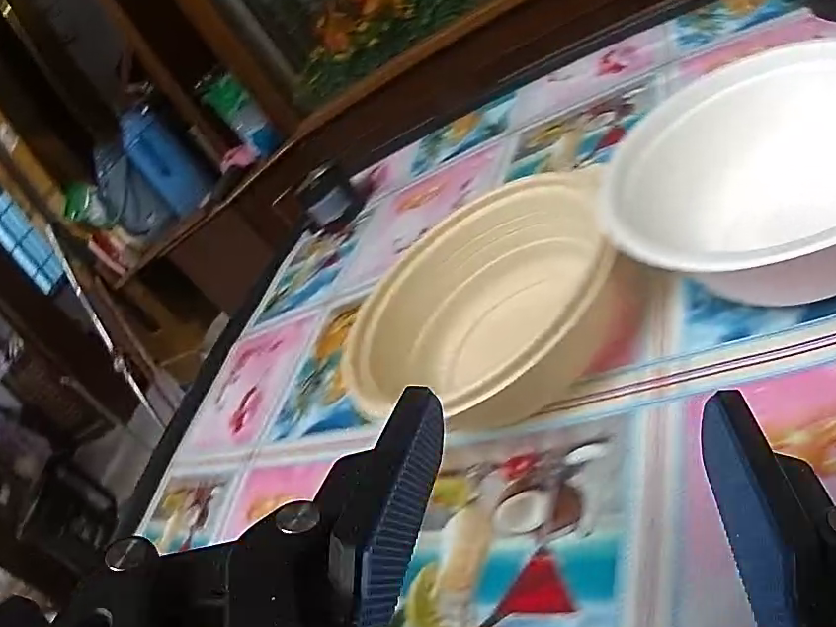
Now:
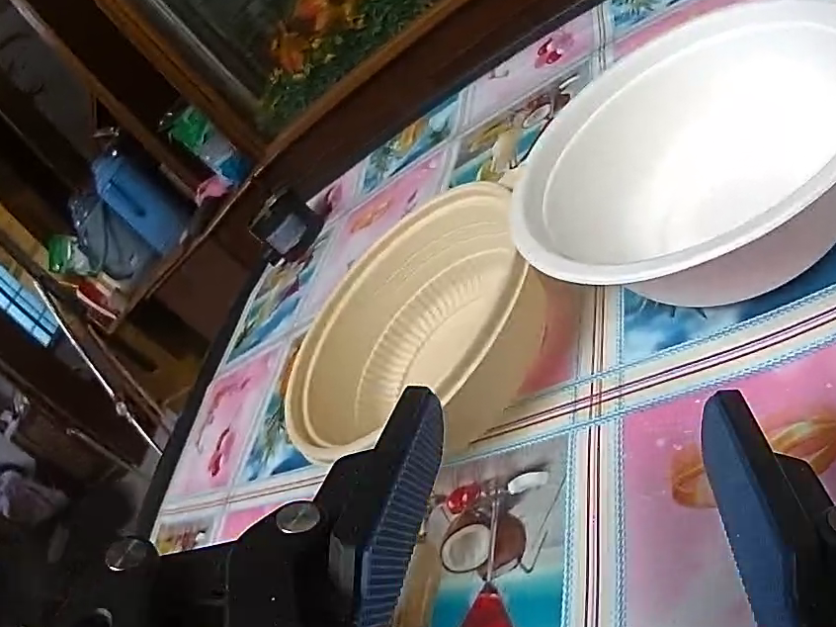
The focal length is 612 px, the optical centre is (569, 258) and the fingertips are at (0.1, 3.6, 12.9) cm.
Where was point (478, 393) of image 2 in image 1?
[547, 369]
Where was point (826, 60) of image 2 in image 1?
out of view
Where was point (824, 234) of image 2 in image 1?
out of view
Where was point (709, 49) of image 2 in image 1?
[783, 77]
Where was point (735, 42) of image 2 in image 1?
[809, 73]
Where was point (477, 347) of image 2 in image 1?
[561, 321]
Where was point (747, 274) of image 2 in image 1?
[810, 280]
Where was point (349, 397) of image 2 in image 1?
[403, 362]
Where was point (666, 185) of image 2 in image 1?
[741, 192]
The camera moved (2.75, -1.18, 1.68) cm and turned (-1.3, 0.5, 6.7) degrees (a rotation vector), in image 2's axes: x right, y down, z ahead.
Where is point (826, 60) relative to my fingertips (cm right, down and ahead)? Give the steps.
In image 1: out of view, so can't triangulate
Depth ≈ 20.3 cm
Right of the camera ≈ 9.5 cm
Down from the camera ≈ -7.3 cm
Offset = (right, down, depth) - fingertips = (9.5, -7.3, 20.3) - (0.1, 3.6, 12.9) = (9.4, -10.9, 7.4) cm
Would closing now pinch that exact spot? no
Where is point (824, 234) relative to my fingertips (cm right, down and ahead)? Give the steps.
In image 1: out of view, so can't triangulate
Depth ≈ 17.0 cm
Right of the camera ≈ 7.6 cm
Down from the camera ≈ -0.7 cm
Offset = (right, down, depth) - fingertips = (7.6, -0.7, 17.0) - (0.1, 3.6, 12.9) = (7.5, -4.3, 4.1) cm
Would closing now pinch that exact spot? no
